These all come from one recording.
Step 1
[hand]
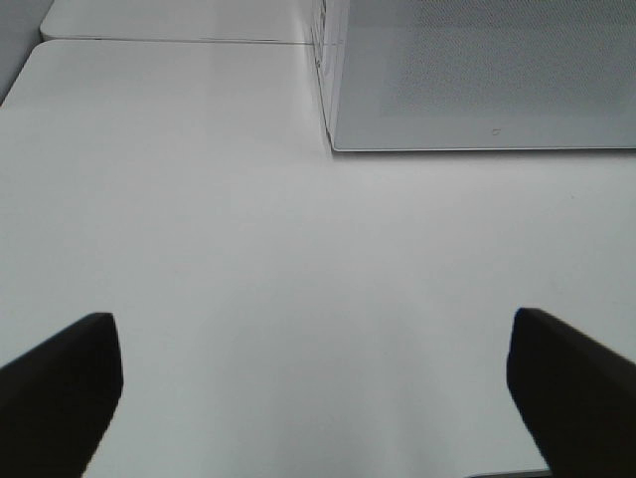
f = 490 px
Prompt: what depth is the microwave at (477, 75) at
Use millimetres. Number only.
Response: 477

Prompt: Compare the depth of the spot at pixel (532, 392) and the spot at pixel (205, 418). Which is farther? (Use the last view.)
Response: spot at pixel (205, 418)

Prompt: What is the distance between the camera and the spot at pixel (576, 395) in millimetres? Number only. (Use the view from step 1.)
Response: 95

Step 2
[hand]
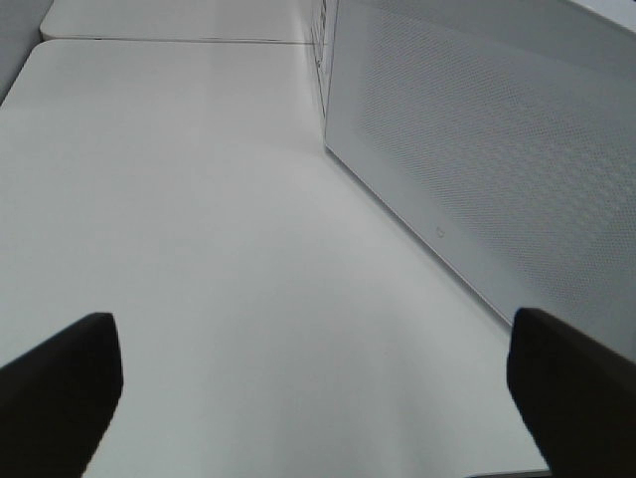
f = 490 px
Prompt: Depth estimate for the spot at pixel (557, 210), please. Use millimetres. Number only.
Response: 317

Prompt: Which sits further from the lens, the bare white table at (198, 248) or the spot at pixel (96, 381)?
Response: bare white table at (198, 248)

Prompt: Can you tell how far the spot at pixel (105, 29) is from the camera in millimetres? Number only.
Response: 686

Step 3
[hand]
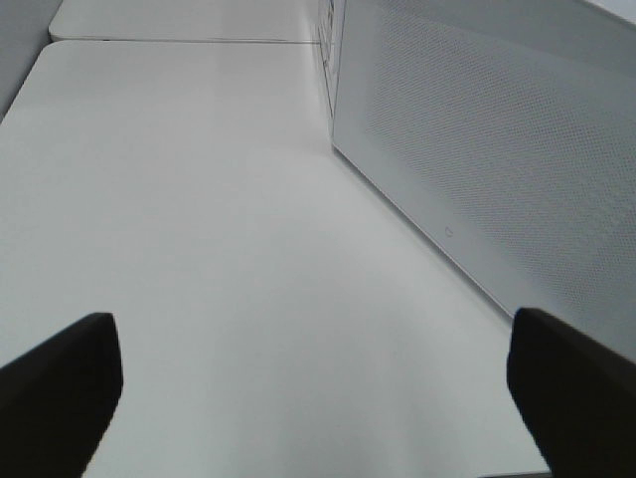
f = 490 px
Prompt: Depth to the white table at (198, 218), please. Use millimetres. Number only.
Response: 468

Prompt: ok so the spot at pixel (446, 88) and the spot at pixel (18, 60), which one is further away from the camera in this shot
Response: spot at pixel (18, 60)

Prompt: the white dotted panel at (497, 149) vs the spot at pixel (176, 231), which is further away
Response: spot at pixel (176, 231)

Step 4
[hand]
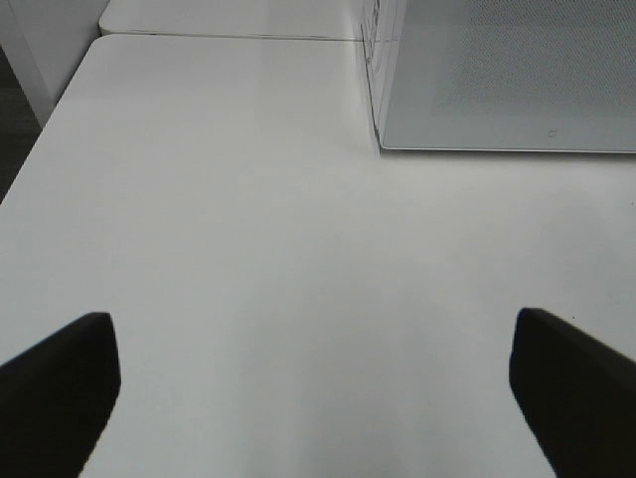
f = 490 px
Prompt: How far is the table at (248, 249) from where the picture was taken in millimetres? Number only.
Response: 438

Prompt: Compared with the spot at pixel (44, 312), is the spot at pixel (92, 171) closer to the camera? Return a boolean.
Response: false

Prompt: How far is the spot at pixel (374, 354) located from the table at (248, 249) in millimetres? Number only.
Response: 144

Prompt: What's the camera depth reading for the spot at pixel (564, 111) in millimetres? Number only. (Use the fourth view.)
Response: 482

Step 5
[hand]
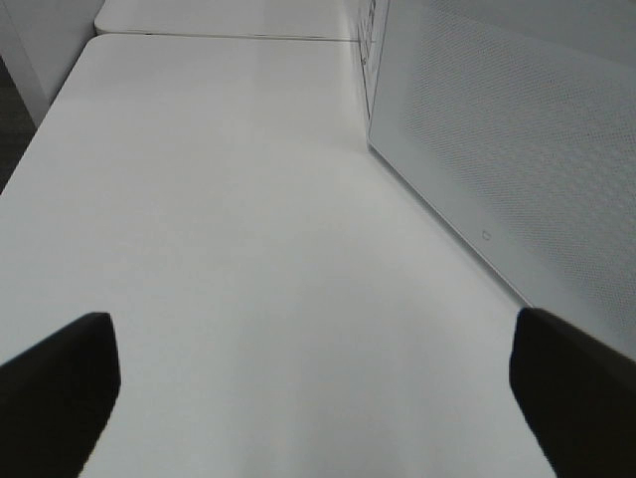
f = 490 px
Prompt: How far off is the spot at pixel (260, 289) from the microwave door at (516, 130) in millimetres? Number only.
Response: 232

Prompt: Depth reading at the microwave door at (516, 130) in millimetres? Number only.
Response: 344

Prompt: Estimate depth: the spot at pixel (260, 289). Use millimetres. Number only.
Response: 409

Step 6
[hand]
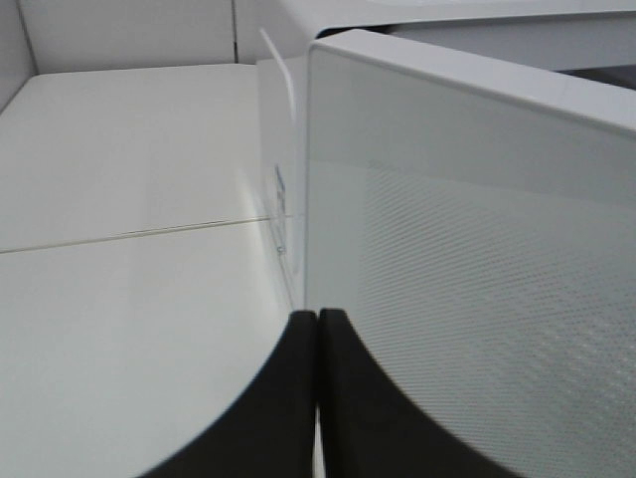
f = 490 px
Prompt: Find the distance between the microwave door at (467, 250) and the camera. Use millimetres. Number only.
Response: 195

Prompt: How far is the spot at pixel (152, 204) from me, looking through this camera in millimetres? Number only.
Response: 597

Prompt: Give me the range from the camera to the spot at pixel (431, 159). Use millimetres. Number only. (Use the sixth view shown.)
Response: 192

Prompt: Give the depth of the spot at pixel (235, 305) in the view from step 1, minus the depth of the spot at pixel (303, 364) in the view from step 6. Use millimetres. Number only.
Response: 315

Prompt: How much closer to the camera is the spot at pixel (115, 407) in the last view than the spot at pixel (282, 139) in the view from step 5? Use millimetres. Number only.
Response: 188

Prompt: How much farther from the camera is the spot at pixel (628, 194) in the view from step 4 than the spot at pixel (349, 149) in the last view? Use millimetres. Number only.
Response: 267

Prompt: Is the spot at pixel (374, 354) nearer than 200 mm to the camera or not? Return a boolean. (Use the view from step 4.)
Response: false

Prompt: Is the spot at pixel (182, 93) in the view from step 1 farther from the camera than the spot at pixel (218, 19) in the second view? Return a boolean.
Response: false

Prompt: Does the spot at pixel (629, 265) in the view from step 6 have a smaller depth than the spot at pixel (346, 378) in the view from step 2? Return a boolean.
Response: true

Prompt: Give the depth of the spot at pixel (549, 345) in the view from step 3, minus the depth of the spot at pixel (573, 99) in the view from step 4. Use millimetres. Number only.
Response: -369

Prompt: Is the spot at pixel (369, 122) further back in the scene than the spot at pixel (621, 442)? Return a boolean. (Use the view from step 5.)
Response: true

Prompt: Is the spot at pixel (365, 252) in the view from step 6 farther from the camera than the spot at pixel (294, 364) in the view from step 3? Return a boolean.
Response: false

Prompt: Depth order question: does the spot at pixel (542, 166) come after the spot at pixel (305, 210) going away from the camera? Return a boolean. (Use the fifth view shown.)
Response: false

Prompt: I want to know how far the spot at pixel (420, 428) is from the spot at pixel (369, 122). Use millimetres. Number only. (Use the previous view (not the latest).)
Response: 344

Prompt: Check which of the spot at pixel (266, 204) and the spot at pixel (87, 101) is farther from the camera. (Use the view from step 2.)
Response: spot at pixel (87, 101)

